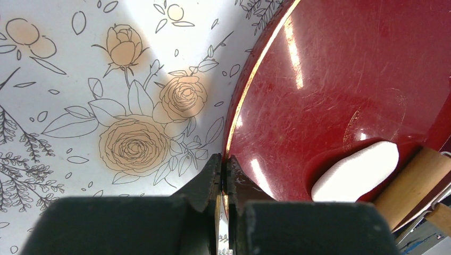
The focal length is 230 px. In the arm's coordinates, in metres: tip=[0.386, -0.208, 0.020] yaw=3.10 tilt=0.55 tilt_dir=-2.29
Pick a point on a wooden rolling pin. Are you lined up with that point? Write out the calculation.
Wooden rolling pin: at (428, 167)
Where the gripper would land: (218, 151)
Error right in the image ~ 0.212 m
Error up in the image ~ -0.050 m
Image right, in the arm's axes = (cos(yaw), sin(yaw)) = (cos(3.10), sin(3.10)) = (-0.999, 0.042)
Image up, in the arm's axes = (-sin(yaw), cos(yaw)) = (-0.042, -0.999)
Move = error right * image right + error up * image up = 0.212 * (-0.999, 0.042) + (-0.050) * (-0.042, -0.999) = (-0.210, 0.059) m
Target = tip + move = (0.386, -0.208) + (-0.210, 0.059) = (0.176, -0.149) m
Distance to move = sqrt((-0.210)**2 + 0.059**2) = 0.218 m
Lined up (within 0.02 m)? 0.218 >= 0.02, so no
